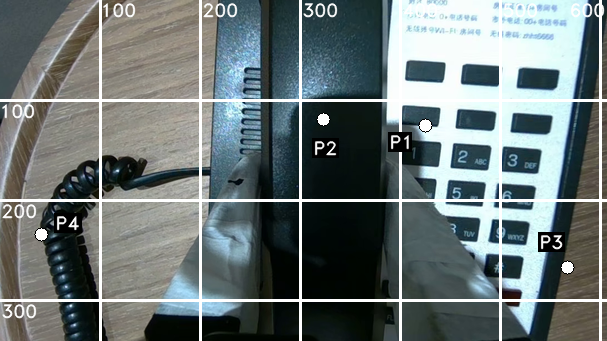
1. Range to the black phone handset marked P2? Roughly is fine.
11 centimeters.
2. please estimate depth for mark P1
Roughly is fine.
14 centimeters.
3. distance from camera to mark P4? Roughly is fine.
18 centimeters.
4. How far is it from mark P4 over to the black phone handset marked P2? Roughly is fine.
17 centimeters.
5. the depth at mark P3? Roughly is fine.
19 centimeters.
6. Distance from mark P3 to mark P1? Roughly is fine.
13 centimeters.
